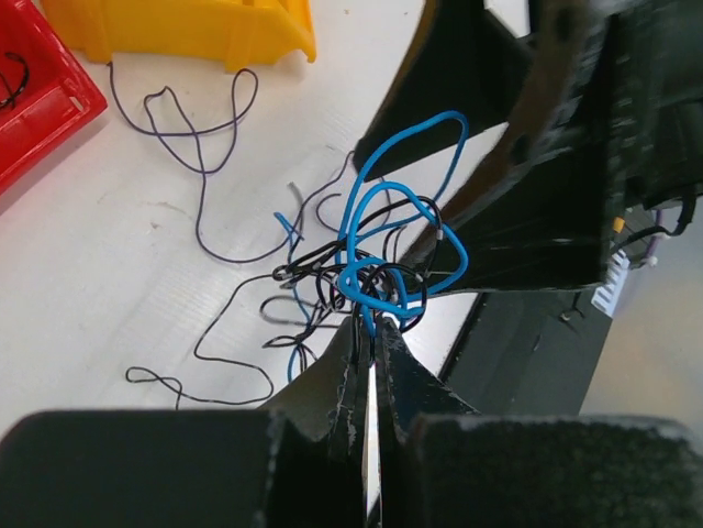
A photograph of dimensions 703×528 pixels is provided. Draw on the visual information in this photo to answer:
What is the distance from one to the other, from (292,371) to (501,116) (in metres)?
0.216

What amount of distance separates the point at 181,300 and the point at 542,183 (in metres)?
0.251

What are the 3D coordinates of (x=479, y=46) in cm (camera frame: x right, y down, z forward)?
(5.5, -9.3, 20.1)

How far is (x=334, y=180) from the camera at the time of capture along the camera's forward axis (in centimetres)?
37.0

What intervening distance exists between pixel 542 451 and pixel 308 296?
0.322 meters

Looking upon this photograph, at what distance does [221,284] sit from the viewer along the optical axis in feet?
1.082

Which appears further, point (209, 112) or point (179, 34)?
point (209, 112)

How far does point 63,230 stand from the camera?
0.999 feet

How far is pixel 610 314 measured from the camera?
0.440 metres

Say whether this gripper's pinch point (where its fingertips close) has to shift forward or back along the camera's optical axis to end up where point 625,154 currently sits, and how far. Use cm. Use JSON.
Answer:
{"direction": "back", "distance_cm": 2.5}

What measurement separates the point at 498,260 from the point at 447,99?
90 millimetres

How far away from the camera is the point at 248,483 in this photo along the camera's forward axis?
0.030 m

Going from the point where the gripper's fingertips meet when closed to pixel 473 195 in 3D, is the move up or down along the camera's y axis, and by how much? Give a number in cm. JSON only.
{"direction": "up", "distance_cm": 4.2}

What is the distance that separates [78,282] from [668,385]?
520 mm

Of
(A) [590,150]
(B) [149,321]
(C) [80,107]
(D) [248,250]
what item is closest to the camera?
(A) [590,150]

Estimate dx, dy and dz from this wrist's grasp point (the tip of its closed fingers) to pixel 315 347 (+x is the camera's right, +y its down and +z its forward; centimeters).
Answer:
(-3.2, 3.9, 19.4)

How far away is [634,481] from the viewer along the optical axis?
29 millimetres

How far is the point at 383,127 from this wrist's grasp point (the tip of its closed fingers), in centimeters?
11.2

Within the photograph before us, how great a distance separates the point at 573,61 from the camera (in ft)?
0.356

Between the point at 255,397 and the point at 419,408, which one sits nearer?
the point at 419,408

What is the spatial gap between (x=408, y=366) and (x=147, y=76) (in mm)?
324

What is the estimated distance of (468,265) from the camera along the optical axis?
166mm

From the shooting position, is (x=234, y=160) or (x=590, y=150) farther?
(x=234, y=160)

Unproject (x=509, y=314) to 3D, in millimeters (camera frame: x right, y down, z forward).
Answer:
(135, 43, 402)

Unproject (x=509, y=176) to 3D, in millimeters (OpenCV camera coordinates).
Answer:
(45, -25, 135)

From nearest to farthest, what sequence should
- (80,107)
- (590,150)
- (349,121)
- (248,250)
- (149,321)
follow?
(590,150) → (80,107) → (149,321) → (248,250) → (349,121)

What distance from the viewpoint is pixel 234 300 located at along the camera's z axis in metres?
0.331
